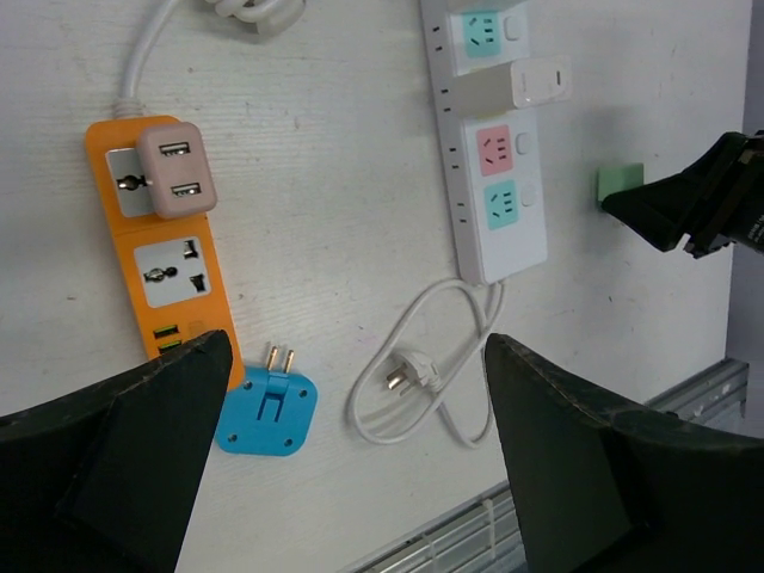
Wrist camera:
The white power strip at (492,167) lies, in relation to the plug at (171,149), on the right side of it in the image.
Along the camera's depth axis, the white power strip at (492,167) relative to the plug at (171,149) is farther.
Which way the white power strip at (492,167) moves to reach the orange power strip at (168,257), left or right in the image: left.
Vertical direction in the photo, the plug at (171,149) to the orange power strip at (168,257): down.
